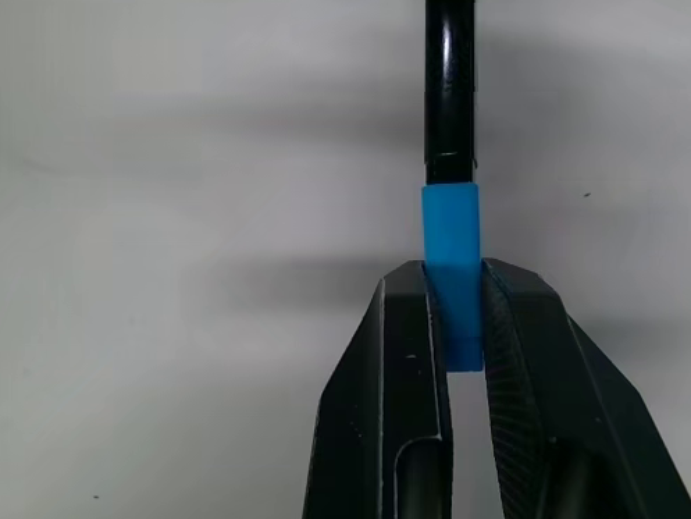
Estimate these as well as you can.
Question: Where along the depth axis is the spot at pixel (627, 411), counting from the camera?
Answer: 6.3 cm

Question: Give me the depth of the spot at pixel (38, 144).
Answer: 14.7 cm

Question: Compute the norm of the vector from the spot at pixel (38, 144) to the spot at pixel (627, 411).
Answer: 15.0 cm

Question: Give an estimate of the distance between the spot at pixel (476, 323) and the spot at pixel (70, 170).
Answer: 11.6 cm

Question: Compare the spot at pixel (523, 358) with the spot at pixel (476, 323): which one is closer to the camera?
Answer: The spot at pixel (523, 358)

Question: depth of the spot at pixel (70, 170)
Answer: 14.8 cm

Question: If I'm looking through this camera, how far away is the spot at pixel (36, 145)?
Answer: 14.7 cm

Question: Can you tell how far the spot at pixel (142, 260) is from the camera?
Answer: 14.8 cm

